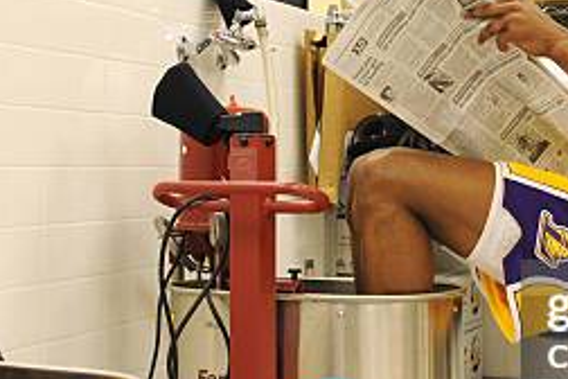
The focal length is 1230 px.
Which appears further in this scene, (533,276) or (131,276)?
(131,276)

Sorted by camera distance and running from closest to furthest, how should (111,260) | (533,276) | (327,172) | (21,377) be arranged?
1. (21,377)
2. (533,276)
3. (111,260)
4. (327,172)

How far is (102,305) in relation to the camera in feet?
8.53

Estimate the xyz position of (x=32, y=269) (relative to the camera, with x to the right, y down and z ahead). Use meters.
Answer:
(-0.47, 0.15, 2.37)

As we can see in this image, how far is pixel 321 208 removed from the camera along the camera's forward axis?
2150 mm

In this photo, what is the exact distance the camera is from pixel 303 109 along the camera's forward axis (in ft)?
11.3

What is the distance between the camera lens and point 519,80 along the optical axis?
7.29 ft

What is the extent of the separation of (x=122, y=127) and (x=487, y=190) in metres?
0.91

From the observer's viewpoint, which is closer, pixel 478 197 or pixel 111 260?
pixel 478 197

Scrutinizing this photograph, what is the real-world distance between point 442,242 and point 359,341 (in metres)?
0.23

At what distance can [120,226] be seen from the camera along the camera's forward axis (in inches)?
105

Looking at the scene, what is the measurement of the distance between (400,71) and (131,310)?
903 mm

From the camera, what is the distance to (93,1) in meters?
2.55

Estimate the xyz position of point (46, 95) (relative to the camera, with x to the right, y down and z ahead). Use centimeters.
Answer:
(-45, -18, 241)

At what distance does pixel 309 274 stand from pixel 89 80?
1145mm

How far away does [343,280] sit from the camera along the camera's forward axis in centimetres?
251

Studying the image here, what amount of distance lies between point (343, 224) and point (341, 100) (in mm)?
526

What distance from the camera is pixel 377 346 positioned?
2.15m

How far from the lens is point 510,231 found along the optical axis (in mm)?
2064

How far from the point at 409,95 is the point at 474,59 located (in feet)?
0.45

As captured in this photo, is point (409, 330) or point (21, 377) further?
point (409, 330)

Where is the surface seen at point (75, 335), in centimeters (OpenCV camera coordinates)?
(-41, 29, 251)

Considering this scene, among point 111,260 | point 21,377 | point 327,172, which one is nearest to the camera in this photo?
point 21,377
